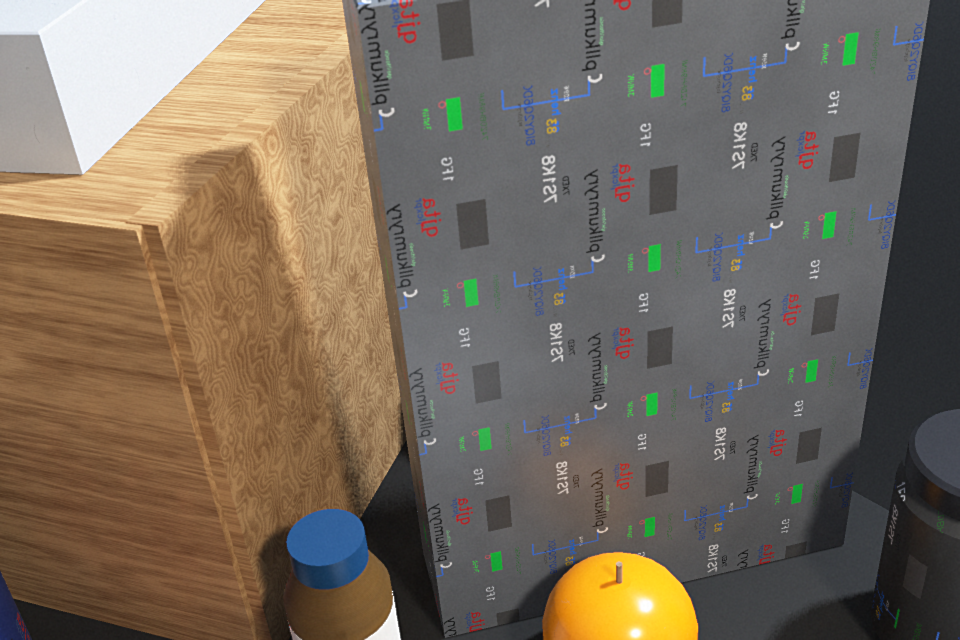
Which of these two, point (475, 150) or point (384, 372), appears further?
point (384, 372)

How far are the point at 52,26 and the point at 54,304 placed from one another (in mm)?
99

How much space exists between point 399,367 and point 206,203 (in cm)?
10.7

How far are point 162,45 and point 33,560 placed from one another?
24.4 cm

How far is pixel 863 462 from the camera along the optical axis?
1658 millimetres

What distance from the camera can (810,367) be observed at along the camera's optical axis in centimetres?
46.3

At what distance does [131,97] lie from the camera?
1.444 ft

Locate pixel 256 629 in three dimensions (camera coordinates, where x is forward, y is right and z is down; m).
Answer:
(0.494, -0.099, 0.137)

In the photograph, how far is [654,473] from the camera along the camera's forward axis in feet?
1.564

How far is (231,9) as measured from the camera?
522 mm

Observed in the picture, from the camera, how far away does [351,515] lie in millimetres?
438

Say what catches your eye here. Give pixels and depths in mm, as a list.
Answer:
- bottle (337, 582): 423 mm

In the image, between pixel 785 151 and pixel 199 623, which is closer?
pixel 785 151

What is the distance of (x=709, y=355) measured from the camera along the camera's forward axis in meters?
0.447

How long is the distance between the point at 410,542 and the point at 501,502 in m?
0.105

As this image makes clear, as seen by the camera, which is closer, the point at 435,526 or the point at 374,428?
the point at 435,526

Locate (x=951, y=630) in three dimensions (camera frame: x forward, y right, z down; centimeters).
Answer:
(44.5, 18.8, 12.4)

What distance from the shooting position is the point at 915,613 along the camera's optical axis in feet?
1.481
